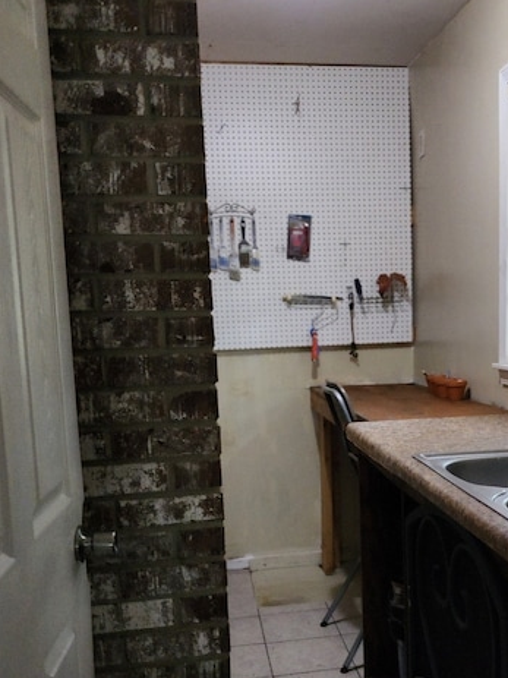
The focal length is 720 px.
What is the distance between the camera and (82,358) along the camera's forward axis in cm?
143

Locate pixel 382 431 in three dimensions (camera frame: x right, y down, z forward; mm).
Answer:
(412, 295, 2252)

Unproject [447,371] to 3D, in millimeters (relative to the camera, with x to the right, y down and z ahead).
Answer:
(922, 155, 3367)

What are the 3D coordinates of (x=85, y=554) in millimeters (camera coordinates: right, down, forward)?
(-295, 381, 1267)

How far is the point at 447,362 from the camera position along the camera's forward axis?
337cm

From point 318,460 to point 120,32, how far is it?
273 centimetres

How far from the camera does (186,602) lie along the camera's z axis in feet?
4.79

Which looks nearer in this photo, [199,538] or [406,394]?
[199,538]

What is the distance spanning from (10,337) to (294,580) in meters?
2.98

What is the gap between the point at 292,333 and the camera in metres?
3.77

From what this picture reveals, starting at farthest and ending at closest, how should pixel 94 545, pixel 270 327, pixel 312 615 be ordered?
1. pixel 270 327
2. pixel 312 615
3. pixel 94 545

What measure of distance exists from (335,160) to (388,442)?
2.08 m

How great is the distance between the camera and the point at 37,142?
3.96ft

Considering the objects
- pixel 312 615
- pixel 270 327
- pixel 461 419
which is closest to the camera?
pixel 461 419

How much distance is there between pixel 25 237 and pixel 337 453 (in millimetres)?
2900

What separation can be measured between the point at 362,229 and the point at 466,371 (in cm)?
103

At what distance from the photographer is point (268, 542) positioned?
3810mm

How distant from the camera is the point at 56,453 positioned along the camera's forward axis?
118 centimetres

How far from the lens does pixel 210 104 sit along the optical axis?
12.1ft

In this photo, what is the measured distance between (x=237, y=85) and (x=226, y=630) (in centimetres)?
289

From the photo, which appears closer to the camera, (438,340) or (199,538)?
(199,538)

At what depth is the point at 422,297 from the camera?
3.70 meters

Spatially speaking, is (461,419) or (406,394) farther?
(406,394)
